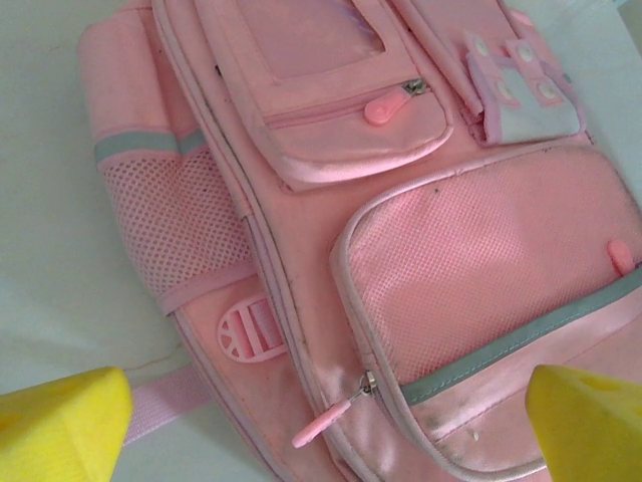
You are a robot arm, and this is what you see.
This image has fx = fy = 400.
Prompt: What is the distance between the camera and the bag near column 421, row 252? Answer in a sentence.
Response: I'd estimate 195 mm.

Prompt: What is the distance between the camera and the point at column 93, row 21? Answer in a sentence.
Response: I'd estimate 283 mm.

Prompt: What is the distance between the camera and the point at column 257, row 445? Answer in a sentence.
Response: I'd estimate 194 mm.

Prompt: What is the distance between the camera and the point at column 525, row 436? Answer in a sentence.
Response: I'd estimate 184 mm.

